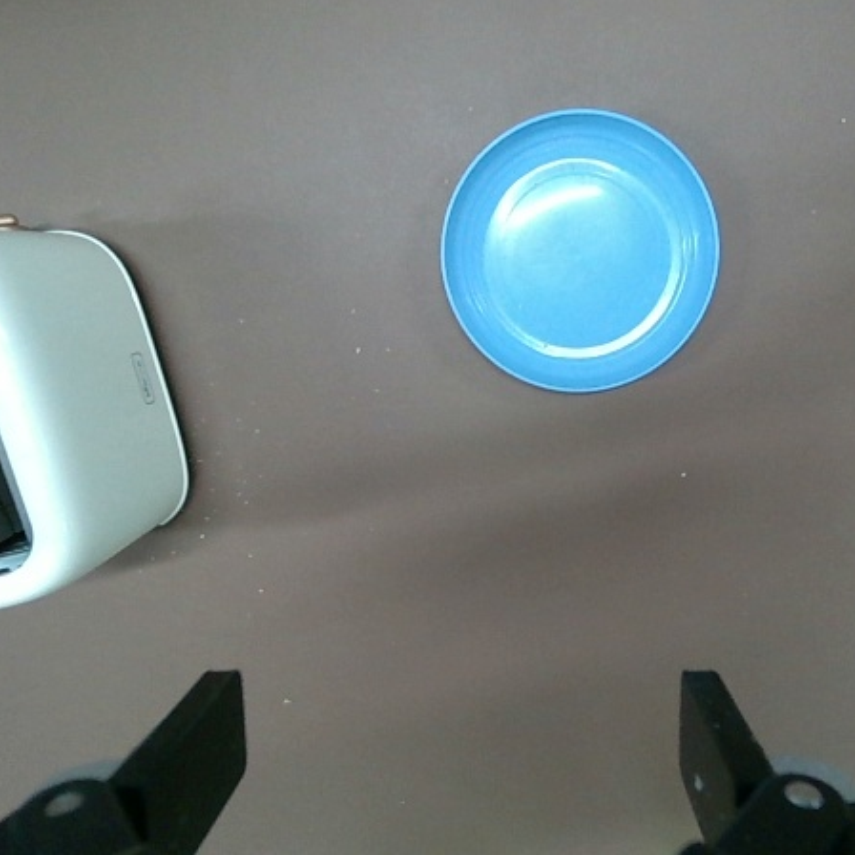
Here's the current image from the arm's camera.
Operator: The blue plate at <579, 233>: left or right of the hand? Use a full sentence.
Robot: Measured against the claw, the blue plate at <579, 233> lies right.
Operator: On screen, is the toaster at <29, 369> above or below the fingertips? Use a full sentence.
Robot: The toaster at <29, 369> appears above the fingertips in the photo.
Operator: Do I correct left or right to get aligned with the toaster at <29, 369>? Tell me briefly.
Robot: The toaster at <29, 369> lies to the gripper's left.
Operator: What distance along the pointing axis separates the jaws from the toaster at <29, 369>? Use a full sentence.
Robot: Along the tool axis, the toaster at <29, 369> sits beyond the tool tip by 254 mm.
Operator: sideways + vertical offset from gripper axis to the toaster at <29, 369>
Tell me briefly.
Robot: Move 262 mm left and 60 mm up.
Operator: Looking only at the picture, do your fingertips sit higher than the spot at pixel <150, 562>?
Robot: No.
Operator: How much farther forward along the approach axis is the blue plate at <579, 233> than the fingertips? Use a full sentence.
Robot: Along the tool axis, the blue plate at <579, 233> sits beyond the tool tip by 391 mm.
